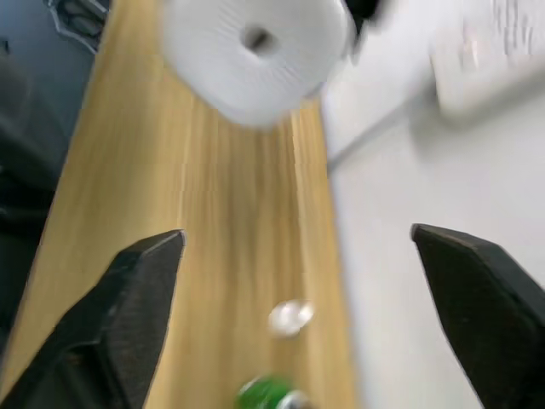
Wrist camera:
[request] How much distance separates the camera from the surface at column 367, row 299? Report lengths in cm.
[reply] 38.3 cm
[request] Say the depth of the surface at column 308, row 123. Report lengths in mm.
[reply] 458 mm
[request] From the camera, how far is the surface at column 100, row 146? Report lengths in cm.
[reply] 27.0 cm
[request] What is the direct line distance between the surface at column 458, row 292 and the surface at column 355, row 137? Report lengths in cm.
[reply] 41.7 cm
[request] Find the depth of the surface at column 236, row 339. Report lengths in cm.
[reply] 28.0 cm
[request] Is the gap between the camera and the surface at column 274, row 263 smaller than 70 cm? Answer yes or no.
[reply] Yes
